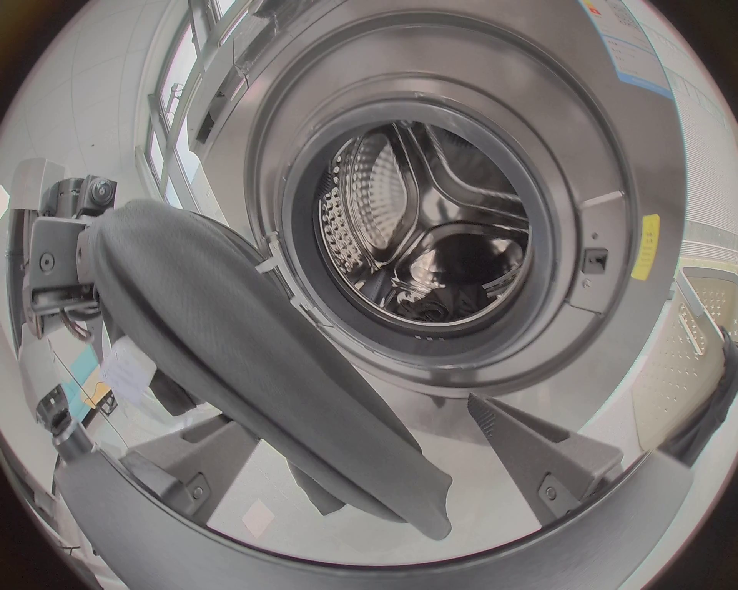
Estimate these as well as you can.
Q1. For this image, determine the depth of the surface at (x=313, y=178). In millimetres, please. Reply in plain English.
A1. Somewhere near 213 millimeters.

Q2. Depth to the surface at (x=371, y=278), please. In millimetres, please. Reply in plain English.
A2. It's 551 millimeters away.

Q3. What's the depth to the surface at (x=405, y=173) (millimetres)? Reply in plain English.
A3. Somewhere near 398 millimeters.

